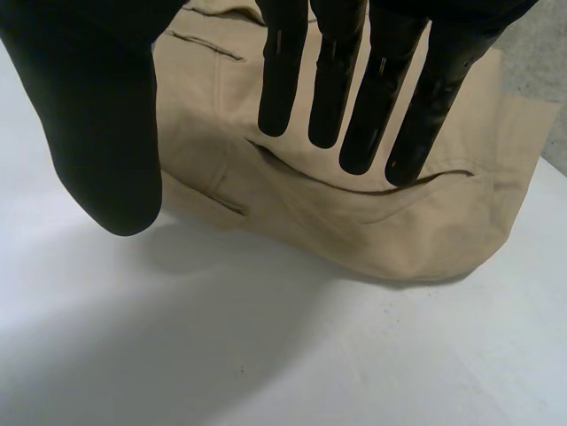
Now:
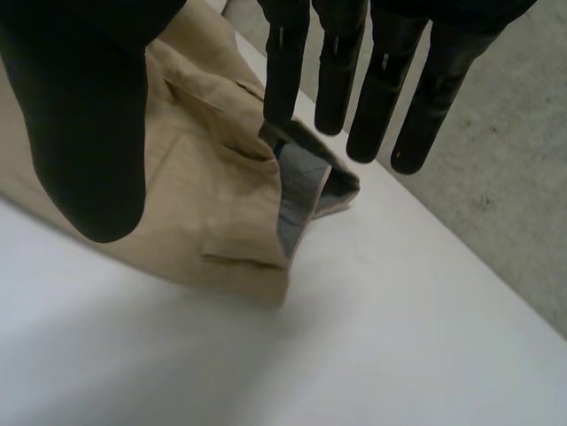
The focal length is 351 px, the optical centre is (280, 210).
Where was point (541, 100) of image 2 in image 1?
out of view
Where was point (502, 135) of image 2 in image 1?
out of view
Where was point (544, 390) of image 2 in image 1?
out of view
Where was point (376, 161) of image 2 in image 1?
hidden
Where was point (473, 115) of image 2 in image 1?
out of view
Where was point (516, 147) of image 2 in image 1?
out of view
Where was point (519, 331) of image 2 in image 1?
out of view
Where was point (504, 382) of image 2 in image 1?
out of view
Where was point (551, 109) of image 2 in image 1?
out of view
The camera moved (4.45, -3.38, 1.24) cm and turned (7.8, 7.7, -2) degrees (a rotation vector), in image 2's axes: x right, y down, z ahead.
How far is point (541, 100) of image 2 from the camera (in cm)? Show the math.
Same point in image 1: out of view, so can't triangulate
Depth by eye ≈ 52.1 cm
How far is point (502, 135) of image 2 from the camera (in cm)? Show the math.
Same point in image 1: out of view, so can't triangulate
Depth by eye ≈ 55.5 cm
